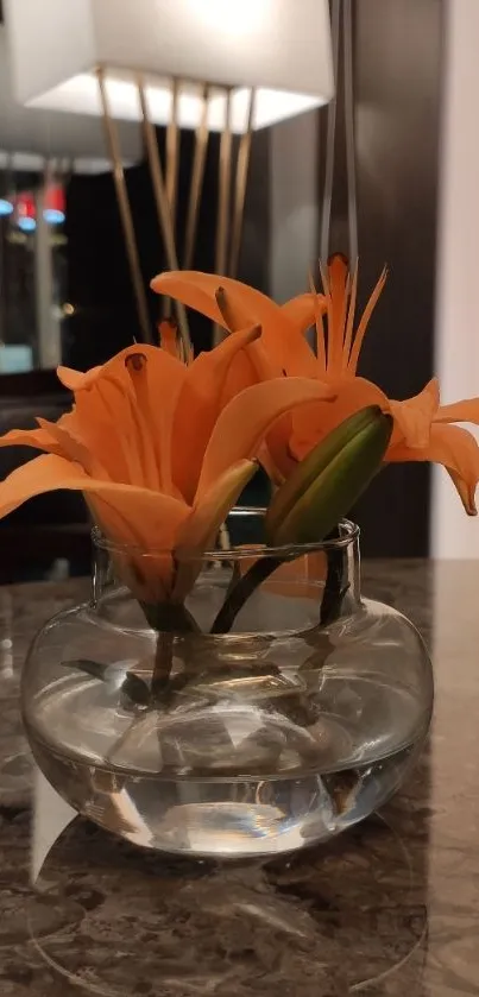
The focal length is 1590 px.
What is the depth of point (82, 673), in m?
0.603
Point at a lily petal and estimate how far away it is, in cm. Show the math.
Position in the image: (201, 409)
Endpoints: (177, 485), (234, 333)
Size in pixels = √((234 − 177)² + (485 − 333)²) = 162 px
Actual size ≈ 5.9 cm
Depth = focal length × actual size ÷ size in pixels = 1590 × 5.9 ÷ 162 = 57.9 cm
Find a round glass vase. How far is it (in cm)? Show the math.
Position in the image: (229, 698)
Endpoints: (26, 723), (429, 676)
Size in pixels = √((429 − 26)² + (723 − 676)²) = 406 px
Actual size ≈ 15.0 cm
Depth = focal length × actual size ÷ size in pixels = 1590 × 15.0 ÷ 406 = 58.7 cm
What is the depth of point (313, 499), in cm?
57.4
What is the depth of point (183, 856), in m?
0.601
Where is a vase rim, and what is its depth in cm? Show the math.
Position in the image: (239, 549)
Endpoints: (96, 547), (358, 537)
Size in pixels = √((358 − 96)² + (547 − 537)²) = 262 px
Actual size ≈ 9.6 cm
Depth = focal length × actual size ÷ size in pixels = 1590 × 9.6 ÷ 262 = 58.3 cm
